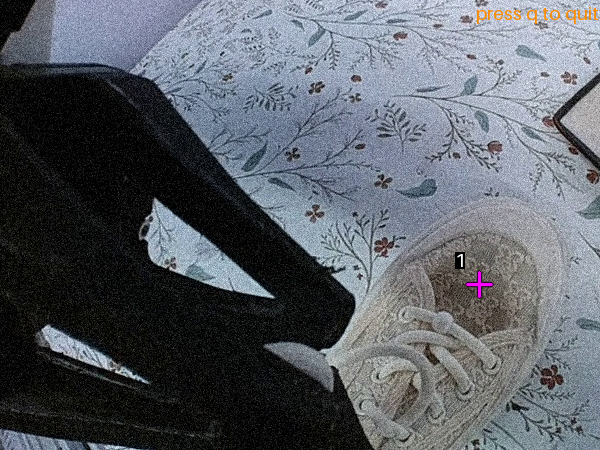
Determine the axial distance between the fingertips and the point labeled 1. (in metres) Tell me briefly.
Looks like 0.059 m.
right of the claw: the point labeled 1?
yep
